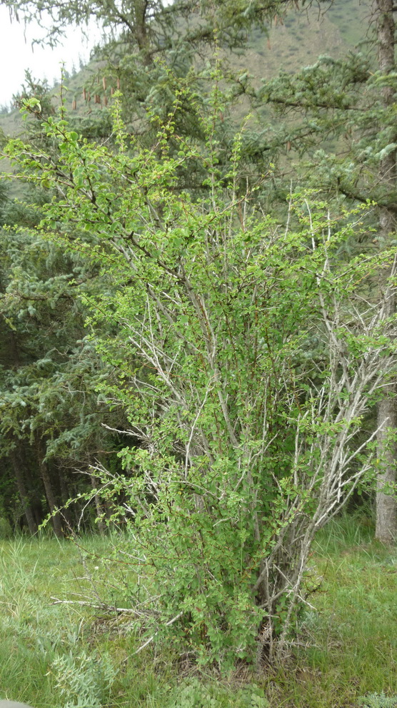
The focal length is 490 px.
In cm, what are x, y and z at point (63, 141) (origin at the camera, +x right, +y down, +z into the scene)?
(-66, -104, 240)

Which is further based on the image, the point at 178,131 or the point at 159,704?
the point at 178,131

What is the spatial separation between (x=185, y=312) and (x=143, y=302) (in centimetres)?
52

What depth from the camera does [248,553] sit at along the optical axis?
308 cm

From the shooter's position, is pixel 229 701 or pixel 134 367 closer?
pixel 229 701

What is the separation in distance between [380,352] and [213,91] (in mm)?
2137

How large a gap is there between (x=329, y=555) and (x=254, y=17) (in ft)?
23.7

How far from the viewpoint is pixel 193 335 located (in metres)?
3.04

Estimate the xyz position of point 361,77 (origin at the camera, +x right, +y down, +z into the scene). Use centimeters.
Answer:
(230, -389, 692)

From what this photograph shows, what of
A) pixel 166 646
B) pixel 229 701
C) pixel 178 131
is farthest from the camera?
pixel 178 131

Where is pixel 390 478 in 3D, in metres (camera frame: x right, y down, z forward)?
(2.62, 1.70, 6.71)

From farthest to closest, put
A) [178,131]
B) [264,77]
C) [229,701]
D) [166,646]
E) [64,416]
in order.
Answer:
[64,416]
[178,131]
[264,77]
[166,646]
[229,701]

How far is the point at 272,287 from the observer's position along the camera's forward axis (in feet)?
9.85

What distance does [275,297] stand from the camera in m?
3.04

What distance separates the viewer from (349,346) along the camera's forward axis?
2.98m

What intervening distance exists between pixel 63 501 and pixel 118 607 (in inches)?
394

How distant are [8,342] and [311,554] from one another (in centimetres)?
966

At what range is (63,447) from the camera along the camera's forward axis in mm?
8492

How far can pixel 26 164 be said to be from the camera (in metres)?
2.41

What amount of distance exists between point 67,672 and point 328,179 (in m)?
5.09

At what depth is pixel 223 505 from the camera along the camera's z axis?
2.92m

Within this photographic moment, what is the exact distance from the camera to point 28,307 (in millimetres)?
7023

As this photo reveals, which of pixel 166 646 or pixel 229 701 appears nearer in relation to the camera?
pixel 229 701
